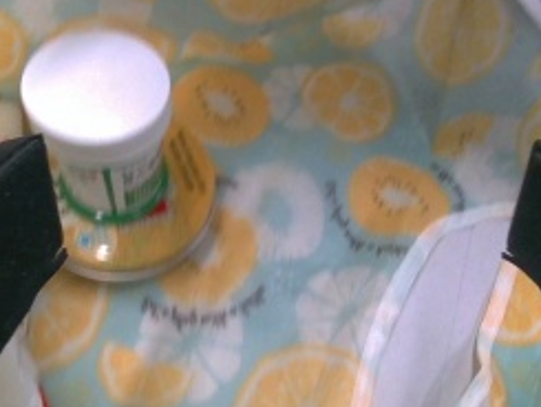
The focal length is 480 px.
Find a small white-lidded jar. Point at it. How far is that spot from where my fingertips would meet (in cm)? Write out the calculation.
Where the fingertips would meet: at (272, 180), depth ~ 10.8 cm
Small white-lidded jar: at (98, 76), depth ~ 13.5 cm
Ahead = object depth - fingertip depth = 13.5 - 10.8 = 2.7 cm
Right of the fingertips ~ -4.8 cm
Down from the fingertips ~ -3.1 cm
Distance = sqrt(ahead**2 + right**2 + down**2) = sqrt(2.7**2 + (-4.8)**2 + (-3.1)**2) = 6.3 cm
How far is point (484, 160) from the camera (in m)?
0.23
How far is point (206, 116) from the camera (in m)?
0.23
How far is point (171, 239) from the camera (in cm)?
17.4
